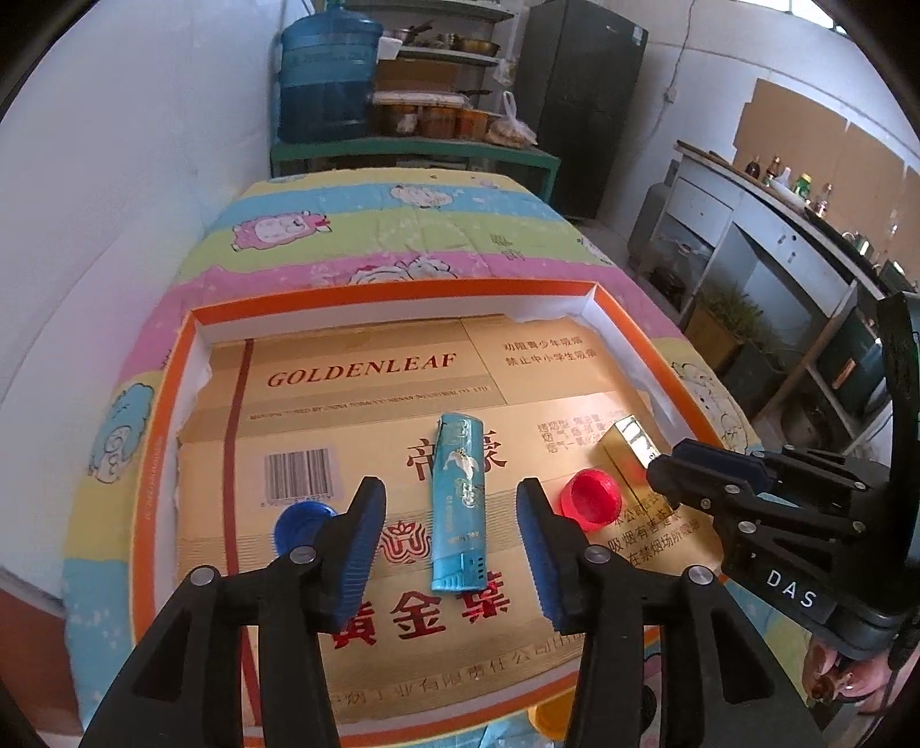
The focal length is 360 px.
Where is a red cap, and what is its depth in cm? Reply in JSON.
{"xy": [592, 499], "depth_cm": 16.2}
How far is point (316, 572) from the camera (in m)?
0.072
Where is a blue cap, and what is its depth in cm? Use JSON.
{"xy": [298, 526], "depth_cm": 12.6}
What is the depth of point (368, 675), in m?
0.103
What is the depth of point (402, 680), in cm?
10.4
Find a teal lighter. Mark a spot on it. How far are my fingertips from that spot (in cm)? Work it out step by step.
Where the fingertips would meet: at (453, 486), depth ≈ 13.1 cm
Teal lighter: at (458, 476), depth ≈ 15.2 cm
Ahead = object depth - fingertip depth = 15.2 - 13.1 = 2.1 cm
Right of the fingertips ≈ 0.2 cm
Down from the fingertips ≈ 0.1 cm
Straight-line distance = √(ahead² + right² + down²) = √(2.1² + 0.2² + 0.1²) = 2.1 cm
